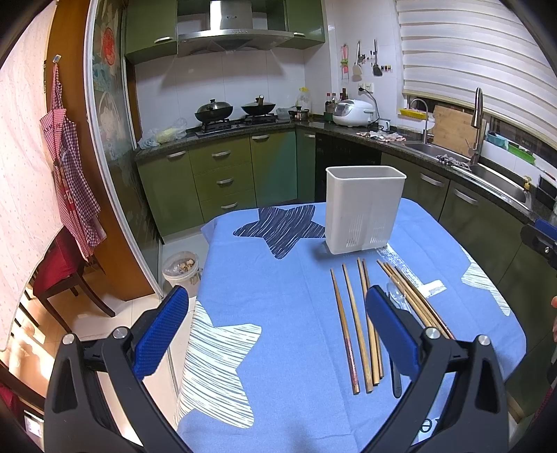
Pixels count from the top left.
How much distance separates the camera from the blue tablecloth at <279, 289>? (Unit: centimeters) Reply in plain English. 34.6 centimeters or so.
How much distance separates the camera from pixel <320, 378>? (Unit: centimeters) Reply in plain English. 21.4 centimeters or so.
How much distance separates the camera from pixel <384, 255>? (Unit: centimeters) Reply in plain English. 39.1 centimeters or so.
How much distance separates the camera from pixel <440, 175>? (Unit: centimeters) Reply in plain English. 67.9 centimeters or so.
How much distance separates the camera from pixel <357, 389>? (Unit: centimeters) Reply in plain English. 19.3 centimeters or so.
How much distance separates the camera from pixel <119, 115>? (Unit: centimeters) Reply in plain English. 100.3 centimeters or so.
Report the depth value at pixel <120, 180>. (Unit: centimeters) Reply in plain English. 93.8 centimeters, roughly.
quick q: pixel <437, 150> under 200 centimeters from the cam? Yes or no? yes
